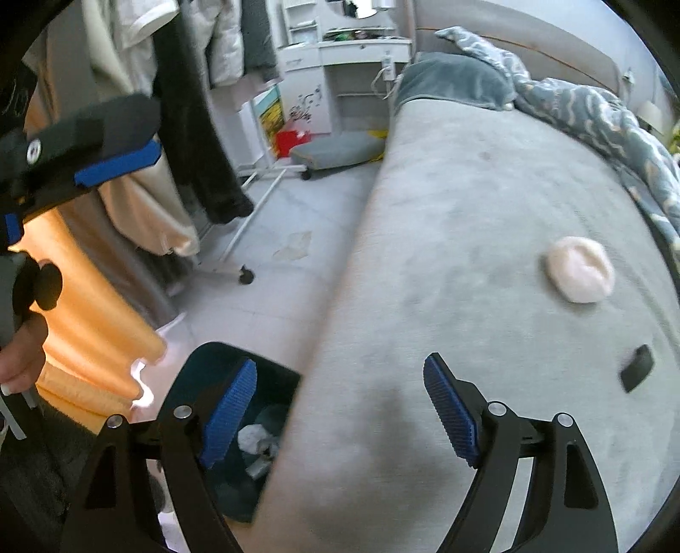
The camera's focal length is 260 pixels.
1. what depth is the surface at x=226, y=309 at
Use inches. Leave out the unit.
29.4
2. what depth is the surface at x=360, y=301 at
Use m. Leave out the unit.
0.201
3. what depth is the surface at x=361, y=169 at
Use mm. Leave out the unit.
1185
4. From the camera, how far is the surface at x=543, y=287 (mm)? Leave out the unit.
164
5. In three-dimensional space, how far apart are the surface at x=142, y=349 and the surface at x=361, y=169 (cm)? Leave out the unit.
118.4
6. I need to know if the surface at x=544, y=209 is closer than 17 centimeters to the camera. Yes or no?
No.
